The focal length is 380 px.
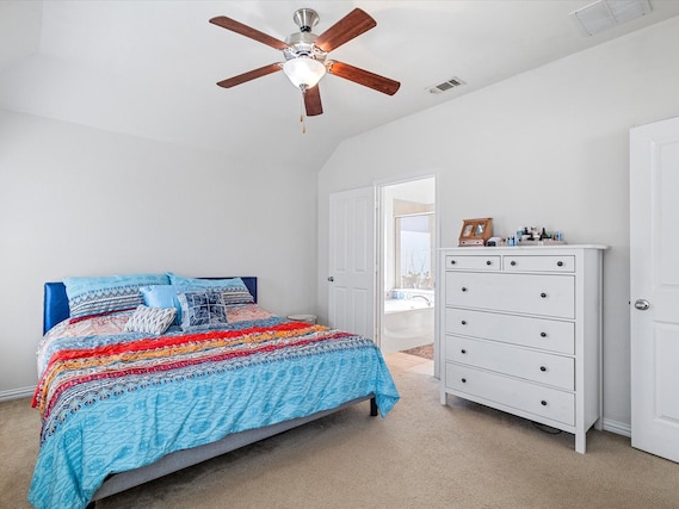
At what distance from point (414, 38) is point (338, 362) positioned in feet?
7.59

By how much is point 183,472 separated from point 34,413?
1.63 m

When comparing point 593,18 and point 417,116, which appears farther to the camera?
point 417,116

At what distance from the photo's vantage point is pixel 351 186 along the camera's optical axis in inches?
189

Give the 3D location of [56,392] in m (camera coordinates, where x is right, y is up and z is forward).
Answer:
(-1.34, -0.65, 1.75)

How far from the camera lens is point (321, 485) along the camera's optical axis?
2.01m

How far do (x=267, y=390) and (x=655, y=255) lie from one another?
249cm

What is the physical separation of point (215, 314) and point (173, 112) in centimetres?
202

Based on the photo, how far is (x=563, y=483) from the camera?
2076 millimetres

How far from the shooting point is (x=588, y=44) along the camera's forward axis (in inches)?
110

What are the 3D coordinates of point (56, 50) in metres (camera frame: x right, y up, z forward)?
(-2.08, 1.50, 2.72)

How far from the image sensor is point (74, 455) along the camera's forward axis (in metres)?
1.54

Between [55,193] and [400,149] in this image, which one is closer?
[55,193]

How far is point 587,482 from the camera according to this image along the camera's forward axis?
82.4 inches

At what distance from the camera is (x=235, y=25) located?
1.95 m

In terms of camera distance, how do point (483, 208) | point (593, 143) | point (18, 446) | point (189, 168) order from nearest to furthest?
point (18, 446)
point (593, 143)
point (483, 208)
point (189, 168)

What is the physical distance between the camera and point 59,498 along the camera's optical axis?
147cm

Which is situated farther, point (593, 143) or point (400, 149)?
point (400, 149)

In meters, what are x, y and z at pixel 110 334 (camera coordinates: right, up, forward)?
(-1.70, -0.59, 2.75)

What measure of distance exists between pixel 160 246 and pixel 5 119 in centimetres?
161

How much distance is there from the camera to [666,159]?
2343 mm

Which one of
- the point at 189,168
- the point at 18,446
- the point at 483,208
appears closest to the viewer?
the point at 18,446

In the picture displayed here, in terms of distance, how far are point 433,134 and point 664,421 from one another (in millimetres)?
2890
